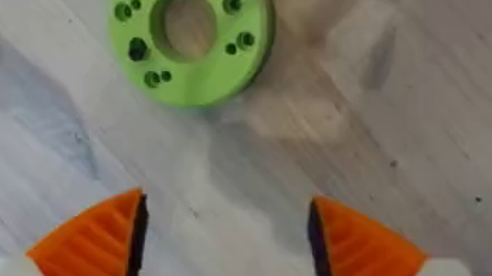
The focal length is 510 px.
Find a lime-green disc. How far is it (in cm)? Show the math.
Location: (186, 82)
Edges: (110, 32), (272, 32)
Size in pixels = 272 − 110 = 162 px
Actual size ≈ 8.7 cm
Depth = focal length × actual size / size in pixels = 510 × 8.7 / 162 = 27.4 cm
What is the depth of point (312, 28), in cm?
27.0
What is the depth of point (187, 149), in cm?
31.6
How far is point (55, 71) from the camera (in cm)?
31.9
